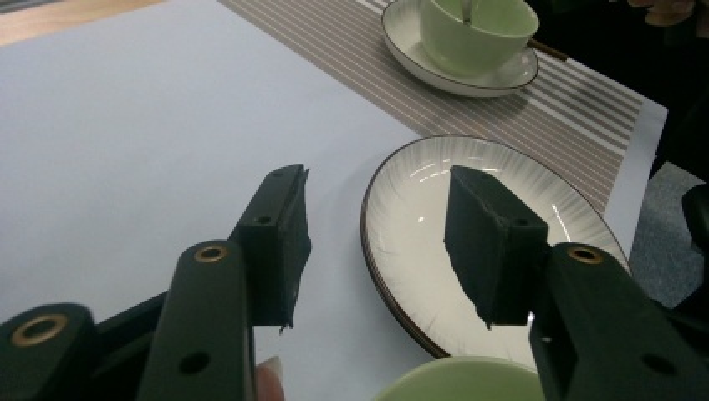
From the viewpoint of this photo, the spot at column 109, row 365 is 6.1 centimeters away.
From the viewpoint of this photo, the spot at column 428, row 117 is 35.1 centimeters away.
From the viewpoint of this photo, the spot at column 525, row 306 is 8.1 centimeters away.
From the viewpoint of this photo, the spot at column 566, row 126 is 39.0 centimeters away.
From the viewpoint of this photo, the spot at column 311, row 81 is 35.0 centimeters away.
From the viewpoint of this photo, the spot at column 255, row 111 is 31.0 centimeters away.
